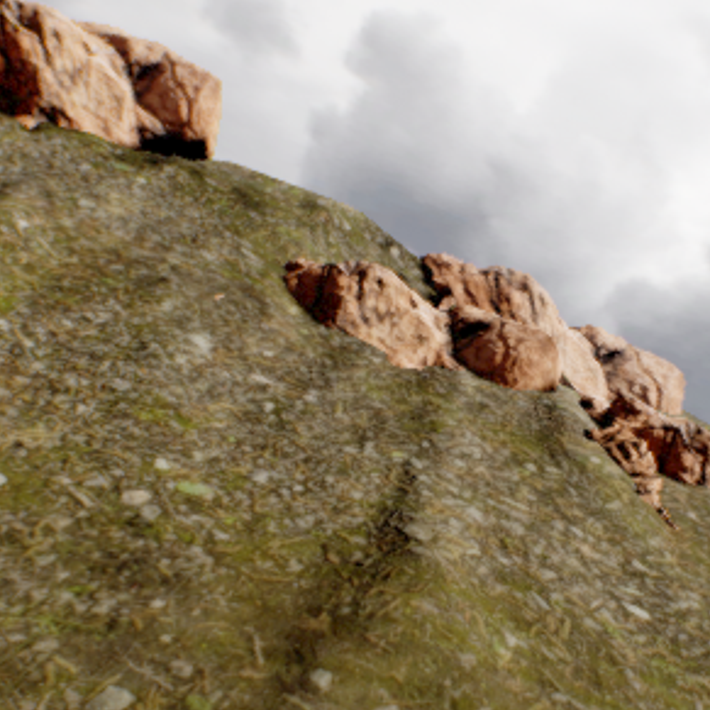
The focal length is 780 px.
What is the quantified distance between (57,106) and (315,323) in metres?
36.1

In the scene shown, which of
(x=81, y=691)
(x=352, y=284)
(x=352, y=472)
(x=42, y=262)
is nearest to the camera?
(x=81, y=691)

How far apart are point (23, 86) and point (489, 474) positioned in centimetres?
5992

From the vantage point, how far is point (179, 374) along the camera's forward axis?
165 feet

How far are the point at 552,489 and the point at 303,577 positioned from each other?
19.2 metres

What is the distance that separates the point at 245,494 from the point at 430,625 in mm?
13259

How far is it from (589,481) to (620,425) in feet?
44.7

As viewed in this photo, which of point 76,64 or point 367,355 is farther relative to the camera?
point 76,64

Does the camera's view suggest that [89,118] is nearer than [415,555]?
No

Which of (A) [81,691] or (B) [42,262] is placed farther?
(B) [42,262]

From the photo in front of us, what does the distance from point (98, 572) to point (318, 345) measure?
30281mm

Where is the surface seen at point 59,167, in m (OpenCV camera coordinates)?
(-24.11, -15.55, 74.95)

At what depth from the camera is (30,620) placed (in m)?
29.9

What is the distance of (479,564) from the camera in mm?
36201

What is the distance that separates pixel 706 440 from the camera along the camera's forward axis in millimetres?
59224

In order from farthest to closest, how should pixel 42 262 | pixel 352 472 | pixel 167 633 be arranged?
1. pixel 42 262
2. pixel 352 472
3. pixel 167 633

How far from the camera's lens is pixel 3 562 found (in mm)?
32840

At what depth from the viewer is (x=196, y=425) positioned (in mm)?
45779

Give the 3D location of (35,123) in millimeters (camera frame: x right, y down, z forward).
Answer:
(-28124, -20765, 81483)

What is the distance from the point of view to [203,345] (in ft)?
180

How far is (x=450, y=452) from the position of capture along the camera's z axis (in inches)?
1895

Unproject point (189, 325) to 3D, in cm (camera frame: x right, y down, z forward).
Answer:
(-1053, -166, 5634)

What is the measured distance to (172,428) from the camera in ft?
147
